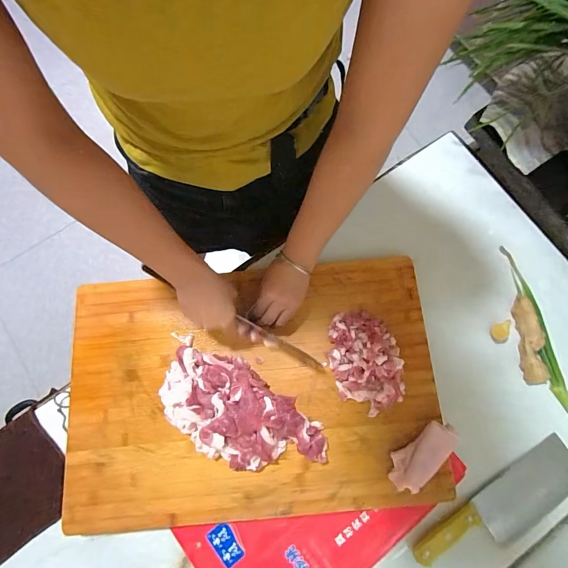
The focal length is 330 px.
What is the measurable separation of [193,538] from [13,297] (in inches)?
49.53

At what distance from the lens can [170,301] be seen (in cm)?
54.7

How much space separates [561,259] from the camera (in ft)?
1.894

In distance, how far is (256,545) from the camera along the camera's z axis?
491 mm

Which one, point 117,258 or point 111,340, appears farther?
point 117,258

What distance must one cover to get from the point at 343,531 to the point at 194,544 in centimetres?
22.3

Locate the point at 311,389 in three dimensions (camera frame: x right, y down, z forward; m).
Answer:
(0.043, 0.163, 0.511)

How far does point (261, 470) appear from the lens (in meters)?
0.482

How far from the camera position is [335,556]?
0.489 meters

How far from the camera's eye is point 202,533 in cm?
49.3

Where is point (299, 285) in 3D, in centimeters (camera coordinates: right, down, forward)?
(2.3, 0.2, 49.3)

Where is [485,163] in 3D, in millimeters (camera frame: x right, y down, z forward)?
(380, -227, 620)

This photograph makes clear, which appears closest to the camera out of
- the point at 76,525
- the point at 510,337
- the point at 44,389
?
the point at 76,525

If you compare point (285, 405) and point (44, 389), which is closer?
point (285, 405)

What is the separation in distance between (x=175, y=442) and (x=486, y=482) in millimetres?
483

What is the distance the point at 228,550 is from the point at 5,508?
35.4 cm

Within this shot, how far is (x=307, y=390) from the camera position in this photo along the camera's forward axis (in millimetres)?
511

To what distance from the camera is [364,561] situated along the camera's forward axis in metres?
0.490

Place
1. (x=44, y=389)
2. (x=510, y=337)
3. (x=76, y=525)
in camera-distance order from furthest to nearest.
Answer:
1. (x=44, y=389)
2. (x=510, y=337)
3. (x=76, y=525)

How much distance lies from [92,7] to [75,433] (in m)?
0.541

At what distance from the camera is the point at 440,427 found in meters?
0.469

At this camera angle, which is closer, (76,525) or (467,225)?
(76,525)

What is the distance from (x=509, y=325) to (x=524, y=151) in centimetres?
28.6
